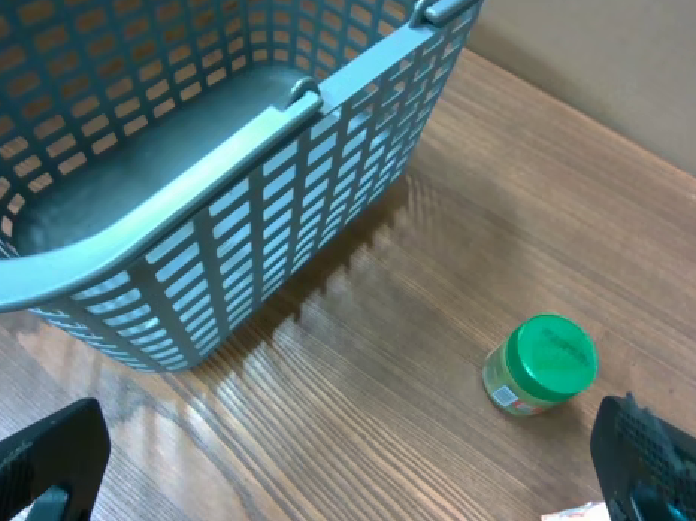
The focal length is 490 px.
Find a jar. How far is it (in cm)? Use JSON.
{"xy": [541, 364], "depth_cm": 37.3}
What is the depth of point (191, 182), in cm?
18.7
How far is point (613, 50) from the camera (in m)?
0.587
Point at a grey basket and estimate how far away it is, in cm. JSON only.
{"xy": [139, 138], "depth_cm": 52.0}
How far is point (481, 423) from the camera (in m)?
0.429
